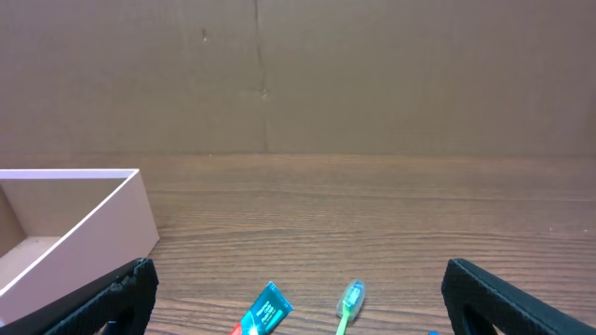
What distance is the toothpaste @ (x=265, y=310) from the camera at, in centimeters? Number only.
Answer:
27.7
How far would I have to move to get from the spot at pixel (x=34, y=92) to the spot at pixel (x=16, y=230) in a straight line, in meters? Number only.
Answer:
0.387
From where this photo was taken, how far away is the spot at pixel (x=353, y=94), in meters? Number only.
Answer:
0.575
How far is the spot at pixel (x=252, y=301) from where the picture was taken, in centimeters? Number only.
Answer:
30.5
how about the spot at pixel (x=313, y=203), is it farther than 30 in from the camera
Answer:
No
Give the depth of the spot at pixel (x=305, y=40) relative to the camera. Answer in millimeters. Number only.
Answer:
540
